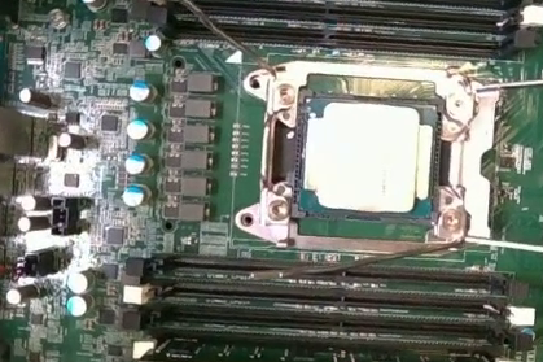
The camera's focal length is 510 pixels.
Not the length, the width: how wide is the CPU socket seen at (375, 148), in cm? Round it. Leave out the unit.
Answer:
9
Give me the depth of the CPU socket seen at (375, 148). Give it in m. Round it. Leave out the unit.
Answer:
0.20
